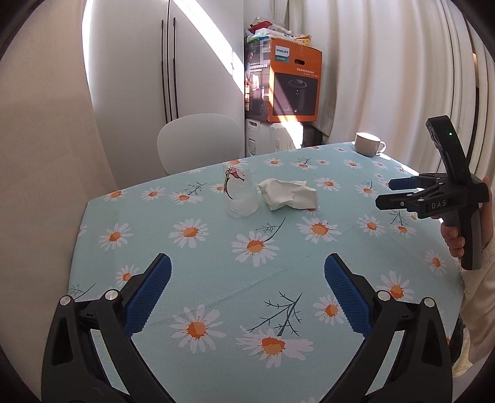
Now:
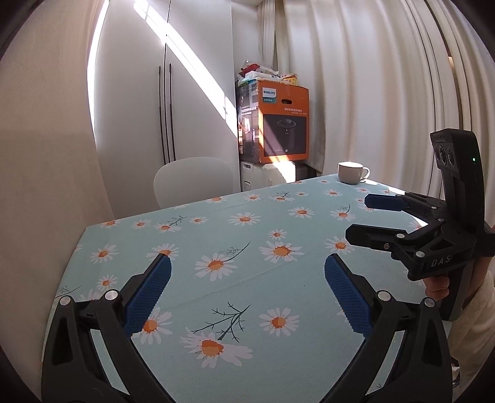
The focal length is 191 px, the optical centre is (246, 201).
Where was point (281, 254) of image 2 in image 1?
[320, 232]
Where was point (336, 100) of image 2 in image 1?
[351, 67]
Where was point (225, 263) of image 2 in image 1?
[265, 244]
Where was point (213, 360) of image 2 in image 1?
[277, 358]
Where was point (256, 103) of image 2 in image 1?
[267, 60]
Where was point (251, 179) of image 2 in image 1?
[257, 137]
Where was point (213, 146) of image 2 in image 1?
[219, 102]
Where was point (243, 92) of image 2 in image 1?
[252, 48]
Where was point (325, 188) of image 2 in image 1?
[344, 158]
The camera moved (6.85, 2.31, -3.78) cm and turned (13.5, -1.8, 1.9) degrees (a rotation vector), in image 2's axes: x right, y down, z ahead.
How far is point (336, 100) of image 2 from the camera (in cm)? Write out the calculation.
Match in image 1: (351, 67)
Lens distortion: too large to triangulate
Depth by eye ≈ 104.4 cm
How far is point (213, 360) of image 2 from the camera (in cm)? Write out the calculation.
Match in image 1: (277, 358)
Lens distortion: too large to triangulate
Depth by eye ≈ 13.0 cm
